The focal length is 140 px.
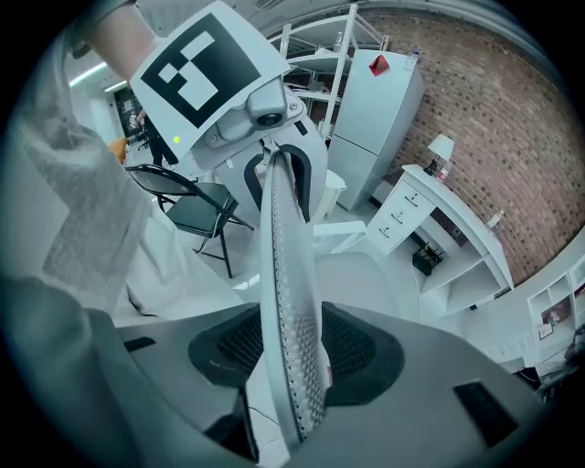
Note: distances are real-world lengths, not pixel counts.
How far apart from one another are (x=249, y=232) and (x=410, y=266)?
1593 mm

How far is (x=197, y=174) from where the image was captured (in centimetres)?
114.2

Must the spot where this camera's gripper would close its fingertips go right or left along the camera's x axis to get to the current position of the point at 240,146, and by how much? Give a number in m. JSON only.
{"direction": "left", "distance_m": 0.037}

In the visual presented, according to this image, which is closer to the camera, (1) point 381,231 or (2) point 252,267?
(2) point 252,267

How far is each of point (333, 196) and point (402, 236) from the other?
676 mm

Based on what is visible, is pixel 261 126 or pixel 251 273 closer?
pixel 261 126

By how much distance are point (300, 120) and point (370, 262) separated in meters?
1.24

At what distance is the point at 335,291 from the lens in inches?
35.86

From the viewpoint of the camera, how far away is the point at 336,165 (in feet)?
4.28

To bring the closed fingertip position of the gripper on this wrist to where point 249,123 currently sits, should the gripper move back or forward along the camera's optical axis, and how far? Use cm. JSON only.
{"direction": "back", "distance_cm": 2.9}

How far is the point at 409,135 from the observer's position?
3.330ft

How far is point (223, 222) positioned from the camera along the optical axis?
665 millimetres

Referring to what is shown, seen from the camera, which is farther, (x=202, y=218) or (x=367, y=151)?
(x=367, y=151)

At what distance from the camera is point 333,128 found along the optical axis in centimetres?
120.9

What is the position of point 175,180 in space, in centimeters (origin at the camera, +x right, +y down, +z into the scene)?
(-36.6, -16.7, 32.6)

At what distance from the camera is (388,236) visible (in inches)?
42.32

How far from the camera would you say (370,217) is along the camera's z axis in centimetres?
151.1

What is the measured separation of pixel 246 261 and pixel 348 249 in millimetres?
852

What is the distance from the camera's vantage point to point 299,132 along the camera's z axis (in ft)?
0.33

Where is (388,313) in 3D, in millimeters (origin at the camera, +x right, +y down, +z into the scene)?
(707, 591, 843)

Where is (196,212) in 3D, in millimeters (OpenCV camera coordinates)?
(-563, -128, 673)

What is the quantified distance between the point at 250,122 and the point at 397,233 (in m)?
1.28

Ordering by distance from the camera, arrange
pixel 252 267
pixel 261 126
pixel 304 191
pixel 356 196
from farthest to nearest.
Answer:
1. pixel 356 196
2. pixel 252 267
3. pixel 304 191
4. pixel 261 126

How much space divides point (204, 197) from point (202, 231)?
0.23 m

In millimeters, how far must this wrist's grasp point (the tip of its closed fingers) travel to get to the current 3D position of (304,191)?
106

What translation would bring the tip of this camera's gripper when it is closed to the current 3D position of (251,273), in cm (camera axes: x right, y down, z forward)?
(-29.5, 21.4, 80.0)

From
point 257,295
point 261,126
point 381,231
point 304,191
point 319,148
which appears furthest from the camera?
point 381,231
